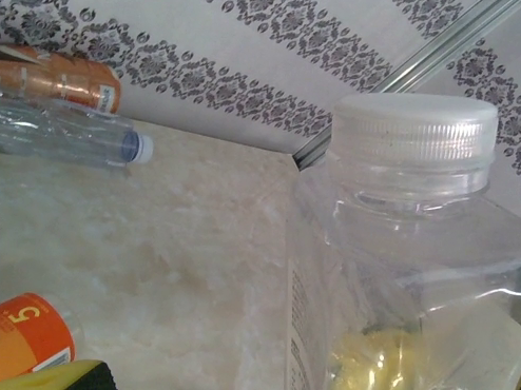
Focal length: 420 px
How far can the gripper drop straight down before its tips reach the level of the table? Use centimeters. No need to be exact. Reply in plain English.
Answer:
I'd estimate 27 cm.
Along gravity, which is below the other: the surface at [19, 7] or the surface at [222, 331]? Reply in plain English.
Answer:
It's the surface at [222, 331].
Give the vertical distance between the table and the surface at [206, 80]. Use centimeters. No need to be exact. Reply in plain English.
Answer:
It's 7 cm up.
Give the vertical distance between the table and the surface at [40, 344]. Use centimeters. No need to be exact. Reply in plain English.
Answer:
It's 6 cm up.
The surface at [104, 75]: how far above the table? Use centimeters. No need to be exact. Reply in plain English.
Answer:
Its height is 6 cm.
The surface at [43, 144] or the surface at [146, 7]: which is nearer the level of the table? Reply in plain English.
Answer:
It's the surface at [43, 144].
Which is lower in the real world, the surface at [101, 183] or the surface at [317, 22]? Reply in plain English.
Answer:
It's the surface at [101, 183].
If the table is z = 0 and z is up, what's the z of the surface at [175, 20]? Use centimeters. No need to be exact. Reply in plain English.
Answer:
Its height is 13 cm.
